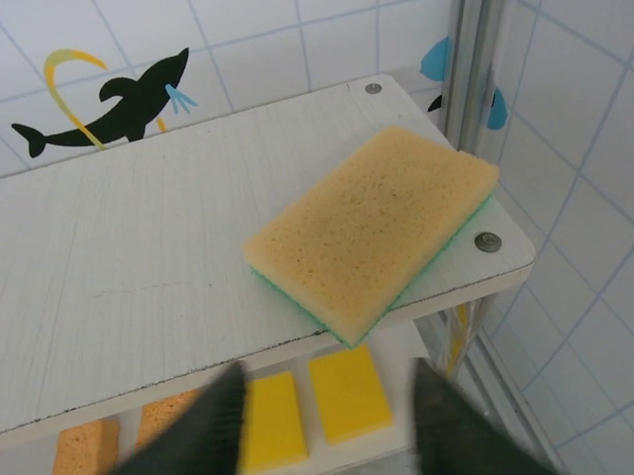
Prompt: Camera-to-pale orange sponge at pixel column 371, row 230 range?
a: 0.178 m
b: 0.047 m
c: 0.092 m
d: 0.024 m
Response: a

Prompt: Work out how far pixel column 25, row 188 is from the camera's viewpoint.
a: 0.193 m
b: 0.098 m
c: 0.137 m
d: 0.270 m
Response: d

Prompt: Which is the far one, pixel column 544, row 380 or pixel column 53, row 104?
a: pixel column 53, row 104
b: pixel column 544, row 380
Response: b

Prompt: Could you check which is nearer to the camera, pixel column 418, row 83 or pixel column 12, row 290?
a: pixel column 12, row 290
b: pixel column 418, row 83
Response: a

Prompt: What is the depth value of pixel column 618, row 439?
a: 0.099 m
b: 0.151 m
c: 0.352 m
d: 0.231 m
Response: c

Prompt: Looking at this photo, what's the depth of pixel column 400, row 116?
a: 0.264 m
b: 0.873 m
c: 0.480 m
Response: a

